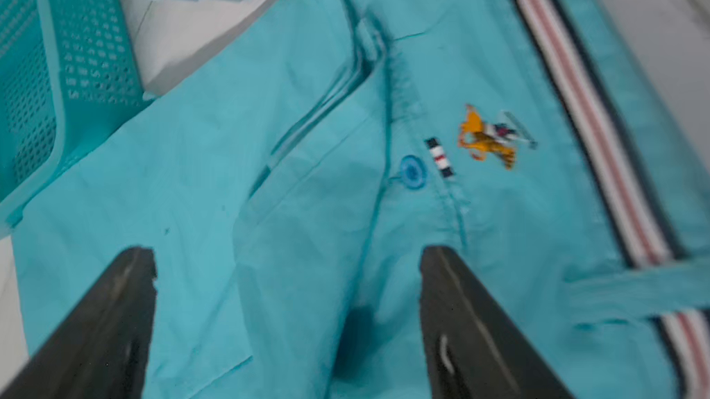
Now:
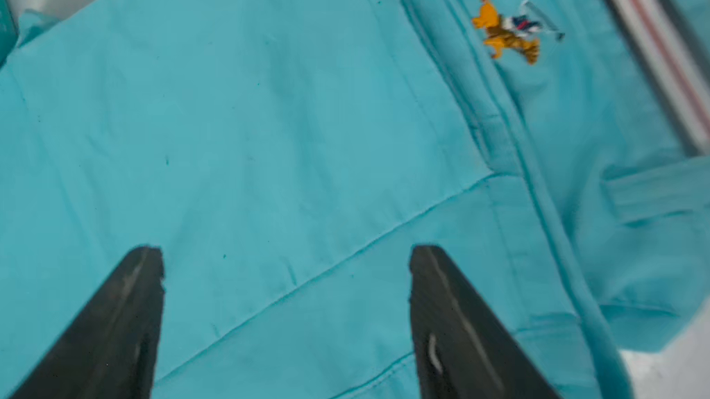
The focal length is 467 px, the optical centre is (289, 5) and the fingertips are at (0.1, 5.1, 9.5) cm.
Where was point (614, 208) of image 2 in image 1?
[565, 309]
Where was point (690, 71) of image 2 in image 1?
[632, 188]
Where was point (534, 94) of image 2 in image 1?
[510, 196]
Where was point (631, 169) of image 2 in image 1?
[584, 275]
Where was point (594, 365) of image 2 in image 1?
out of view
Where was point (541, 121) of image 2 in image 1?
[517, 221]
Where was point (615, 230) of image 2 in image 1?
[564, 329]
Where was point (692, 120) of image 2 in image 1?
[632, 235]
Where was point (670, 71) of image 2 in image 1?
[616, 186]
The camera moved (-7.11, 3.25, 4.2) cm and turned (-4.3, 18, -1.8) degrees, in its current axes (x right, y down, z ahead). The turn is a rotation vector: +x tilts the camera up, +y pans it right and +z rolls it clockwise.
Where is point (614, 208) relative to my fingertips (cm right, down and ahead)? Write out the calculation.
In image 1: (565, 309)
Lens distortion: small
Without the rotation = (565, 309) rotated by (4.3, -18, 1.8) degrees = (379, 236)
Disparity in x = 379 - 614 = -235 px
Pixels from centre = 379 - 289 = 90 px
Depth = (focal length * move right - pixels from centre * move ahead) / disparity = (467 * (-7.11) - 90 * 4.2) / (-235) = (-3320.37 - 378) / (-235) = -3698.37 / (-235) = 15.7 cm
Right of the camera ~ 11.0 cm
Down from the camera ~ 6.4 cm
Offset = (right, down, depth) - fingertips = (11.0, 6.4, 15.7) - (0.1, 5.1, 9.5) = (10.9, 1.3, 6.2) cm
Is that point where the fingertips would close? no
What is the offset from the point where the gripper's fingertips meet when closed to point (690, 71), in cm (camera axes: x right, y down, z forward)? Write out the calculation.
In image 1: (632, 188)
Lens distortion: small
Without the rotation = (632, 188) rotated by (4.3, -18, 1.8) degrees = (434, 132)
Disparity in x = 434 - 690 = -256 px
Pixels from centre = 434 - 289 = 145 px
Depth = (focal length * move right - pixels from centre * move ahead) / disparity = (467 * (-7.11) - 145 * 4.2) / (-256) = (-3320.37 - 609) / (-256) = -3929.37 / (-256) = 15.3 cm
Right of the camera ~ 13.2 cm
Down from the camera ~ 2.0 cm
Offset = (right, down, depth) - fingertips = (13.2, 2.0, 15.3) - (0.1, 5.1, 9.5) = (13.1, -3.1, 5.8) cm
Is that point where the fingertips would close? no
